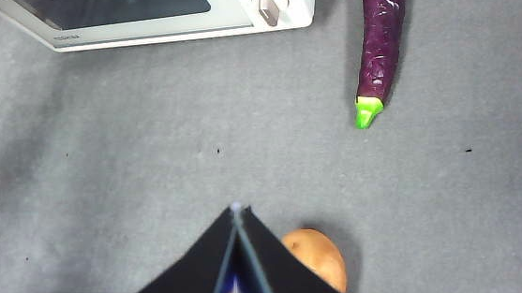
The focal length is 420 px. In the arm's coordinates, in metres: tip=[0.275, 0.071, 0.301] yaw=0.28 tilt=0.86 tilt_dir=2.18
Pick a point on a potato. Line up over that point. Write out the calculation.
Potato: pixel (318, 257)
Where the gripper would land: (349, 290)
Error right in the image ≈ -0.017 m
Error up in the image ≈ 0.021 m
Image right, in the arm's axes = (cos(yaw), sin(yaw)) = (cos(0.28), sin(0.28)) = (0.961, 0.276)
Image up, in the arm's axes = (-sin(yaw), cos(yaw)) = (-0.276, 0.961)
Move = error right · image right + error up · image up = -0.017 · (0.961, 0.276) + 0.021 · (-0.276, 0.961) = (-0.022, 0.015) m
Goal = tip + move = (0.275, 0.071) + (-0.022, 0.015) = (0.253, 0.086) m
Length of the move = √((-0.022)² + 0.015²) = 0.027 m
Lined up before the move (within 0.02 m)? 0.027 ≥ 0.02, so no
